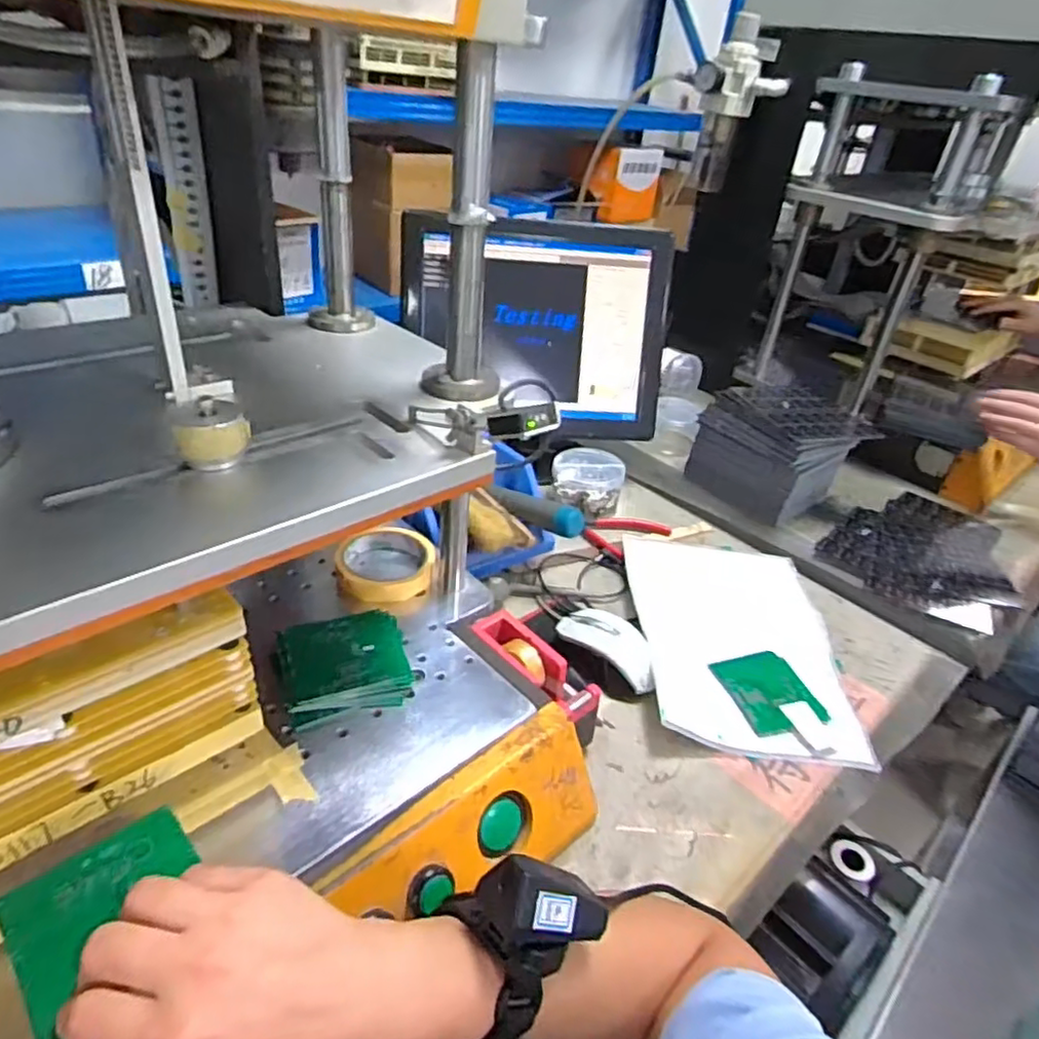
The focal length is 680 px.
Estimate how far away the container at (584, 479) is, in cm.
91.0
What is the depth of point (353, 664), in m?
0.526
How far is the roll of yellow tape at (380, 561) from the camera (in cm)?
65.0
